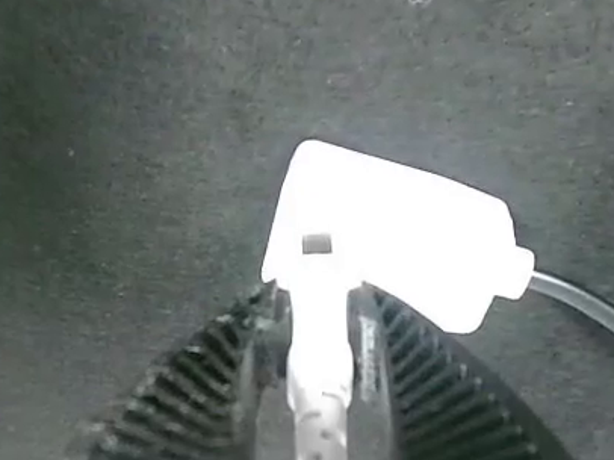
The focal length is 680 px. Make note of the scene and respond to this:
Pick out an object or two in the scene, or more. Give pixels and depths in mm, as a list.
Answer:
- two-prong plug (319, 391): 120 mm

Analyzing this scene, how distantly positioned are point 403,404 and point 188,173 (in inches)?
3.23

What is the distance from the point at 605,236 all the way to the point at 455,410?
7.8cm

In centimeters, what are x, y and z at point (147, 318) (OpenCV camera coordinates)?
(-4.1, 2.3, 18.1)

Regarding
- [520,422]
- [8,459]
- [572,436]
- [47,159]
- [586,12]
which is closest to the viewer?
[520,422]

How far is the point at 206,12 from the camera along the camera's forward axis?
0.459 feet

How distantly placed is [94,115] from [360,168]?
60 mm

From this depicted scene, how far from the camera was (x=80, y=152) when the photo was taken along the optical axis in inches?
6.29

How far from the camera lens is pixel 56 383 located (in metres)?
0.197

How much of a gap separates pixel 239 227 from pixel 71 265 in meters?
0.045

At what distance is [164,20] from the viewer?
14.2 centimetres

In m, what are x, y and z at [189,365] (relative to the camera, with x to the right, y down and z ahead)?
(-0.018, 0.021, 0.107)

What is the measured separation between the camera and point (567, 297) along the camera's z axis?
0.529 ft

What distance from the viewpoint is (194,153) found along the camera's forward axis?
156mm

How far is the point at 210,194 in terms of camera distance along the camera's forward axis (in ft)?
0.527

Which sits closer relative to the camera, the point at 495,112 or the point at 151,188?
the point at 495,112

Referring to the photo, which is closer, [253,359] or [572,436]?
[253,359]

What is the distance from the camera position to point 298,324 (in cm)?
12.8
